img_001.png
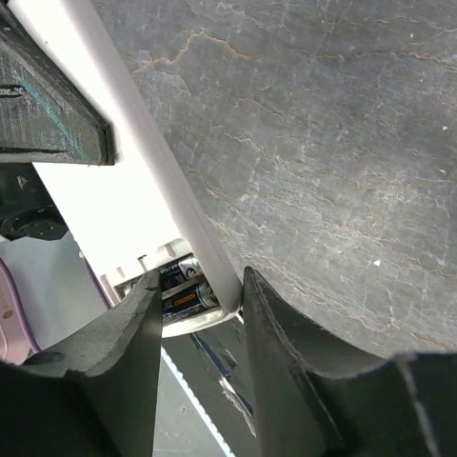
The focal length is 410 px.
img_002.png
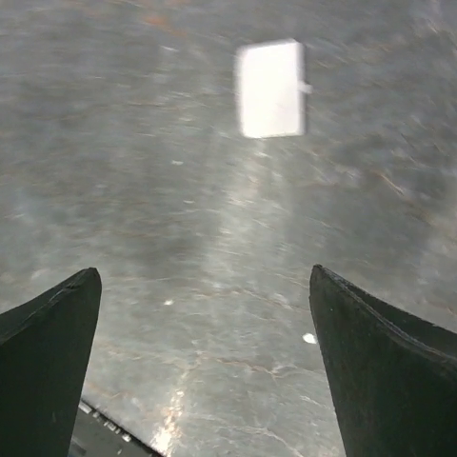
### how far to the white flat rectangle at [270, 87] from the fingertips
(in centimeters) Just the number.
12.9

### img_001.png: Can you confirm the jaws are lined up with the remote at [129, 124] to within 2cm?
Nope

